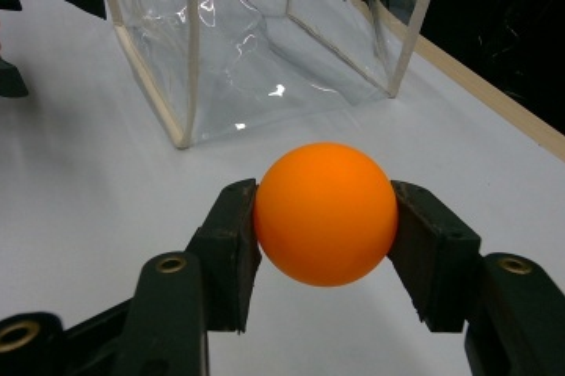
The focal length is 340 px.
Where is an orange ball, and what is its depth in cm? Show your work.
Pixel: (325, 215)
Edge pixels: (275, 264), (375, 164)
Size in the image = √((375 − 275)² + (264 − 164)²) = 141 px
True size ≈ 3.5 cm
Depth = focal length × true size ÷ size in the image = 340 × 3.5 ÷ 141 = 8.4 cm
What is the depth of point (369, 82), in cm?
38.6
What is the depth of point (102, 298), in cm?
18.7
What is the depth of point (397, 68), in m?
0.346
